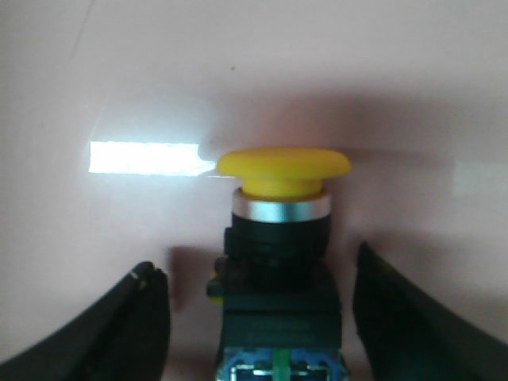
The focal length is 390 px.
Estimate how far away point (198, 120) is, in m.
0.14
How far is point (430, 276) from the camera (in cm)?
14.0
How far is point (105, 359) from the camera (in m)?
0.07
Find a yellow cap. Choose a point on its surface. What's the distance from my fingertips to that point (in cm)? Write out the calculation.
Where the fingertips would meet: pixel (261, 288), depth: about 11.7 cm
Yellow cap: pixel (274, 172), depth: about 10.2 cm
Ahead = object depth - fingertip depth = 10.2 - 11.7 = -1.5 cm
Right of the fingertips: about 0.3 cm
Down from the fingertips: about -3.4 cm
Distance = sqrt(ahead^2 + right^2 + down^2) = sqrt((-1.5)^2 + 0.3^2 + (-3.4)^2) = 3.7 cm
